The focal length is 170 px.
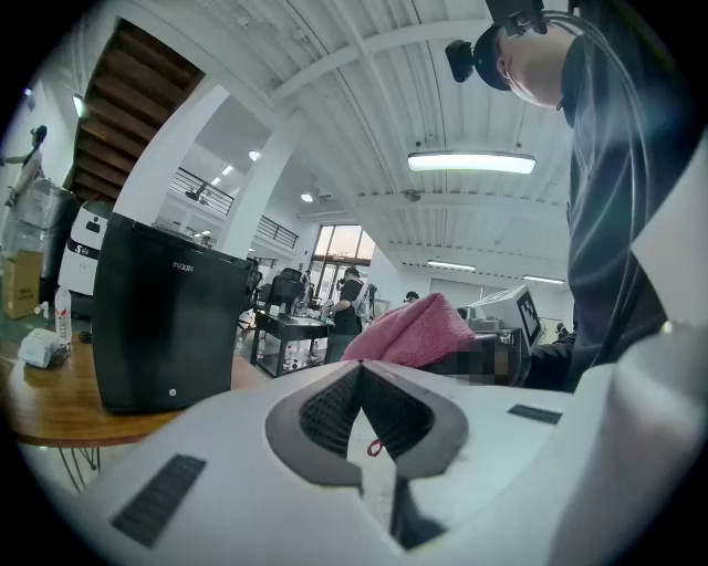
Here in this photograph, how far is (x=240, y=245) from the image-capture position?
1163 millimetres

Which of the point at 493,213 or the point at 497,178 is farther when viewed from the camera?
the point at 493,213

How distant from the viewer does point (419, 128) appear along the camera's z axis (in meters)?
1.26

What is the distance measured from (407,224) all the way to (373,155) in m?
1.74

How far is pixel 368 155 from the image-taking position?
5.883 ft

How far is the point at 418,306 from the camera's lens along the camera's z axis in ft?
0.39

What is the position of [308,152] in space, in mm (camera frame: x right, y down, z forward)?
(-575, -1434, 1586)

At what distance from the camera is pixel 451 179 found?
1789mm

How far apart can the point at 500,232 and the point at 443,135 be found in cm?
216.2

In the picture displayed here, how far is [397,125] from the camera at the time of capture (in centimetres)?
129.3

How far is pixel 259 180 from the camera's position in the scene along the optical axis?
1179 millimetres

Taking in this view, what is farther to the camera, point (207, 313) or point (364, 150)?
point (364, 150)

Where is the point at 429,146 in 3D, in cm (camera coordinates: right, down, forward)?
(75.4, -141.0, 143.0)

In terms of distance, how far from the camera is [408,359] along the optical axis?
0.350ft

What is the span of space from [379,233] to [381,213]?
640mm

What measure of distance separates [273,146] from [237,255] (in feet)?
3.45

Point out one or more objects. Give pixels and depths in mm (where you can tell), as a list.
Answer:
- fridge (167, 326)
- cloth (415, 333): 113 mm

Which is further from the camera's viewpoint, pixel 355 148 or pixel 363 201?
pixel 363 201
